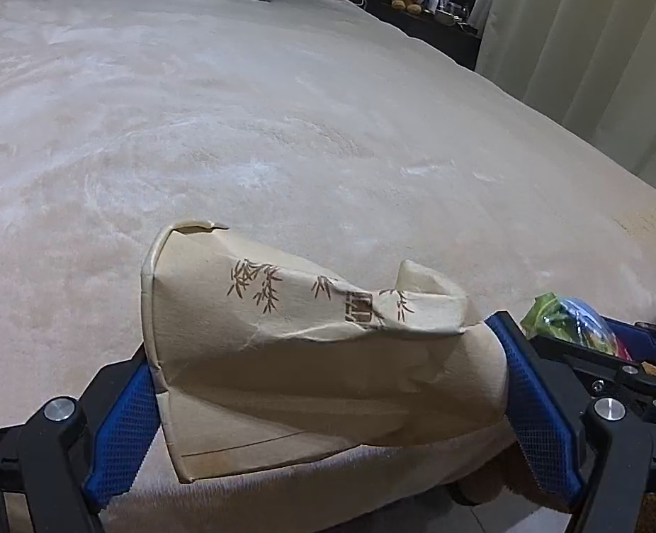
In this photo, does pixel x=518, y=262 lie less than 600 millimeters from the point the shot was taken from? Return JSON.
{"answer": true}
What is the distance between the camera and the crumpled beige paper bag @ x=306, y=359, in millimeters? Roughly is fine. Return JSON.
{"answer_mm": 93}
